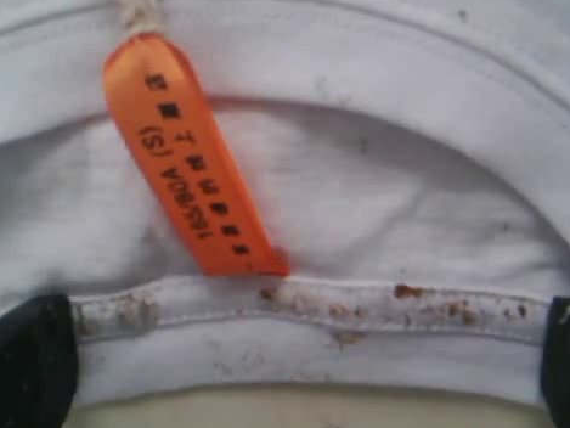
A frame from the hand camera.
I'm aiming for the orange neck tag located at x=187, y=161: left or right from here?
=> For alignment with the orange neck tag located at x=187, y=161, the direction of travel is left.
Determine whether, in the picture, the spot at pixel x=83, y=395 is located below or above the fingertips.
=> In the picture, the spot at pixel x=83, y=395 is below the fingertips.
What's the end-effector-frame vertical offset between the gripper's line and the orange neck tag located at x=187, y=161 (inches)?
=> Seen from the wrist camera, the orange neck tag located at x=187, y=161 sits off the gripper axis vertically, at 1.7 inches up.
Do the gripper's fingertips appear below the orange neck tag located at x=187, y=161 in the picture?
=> Yes.
